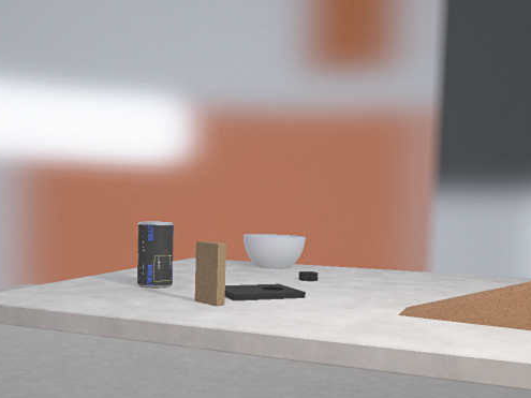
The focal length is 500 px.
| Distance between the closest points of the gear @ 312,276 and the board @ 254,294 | 15 cm |
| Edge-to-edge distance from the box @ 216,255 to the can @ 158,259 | 14 cm |
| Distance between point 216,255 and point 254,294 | 11 cm |
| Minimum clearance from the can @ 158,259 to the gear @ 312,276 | 29 cm |
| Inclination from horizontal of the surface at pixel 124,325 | 90° |
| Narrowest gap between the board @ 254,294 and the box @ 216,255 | 4 cm |
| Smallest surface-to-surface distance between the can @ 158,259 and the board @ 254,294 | 9 cm |
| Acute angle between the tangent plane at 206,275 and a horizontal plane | 90° |
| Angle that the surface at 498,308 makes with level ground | 90° |
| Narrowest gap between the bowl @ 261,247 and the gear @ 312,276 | 17 cm |
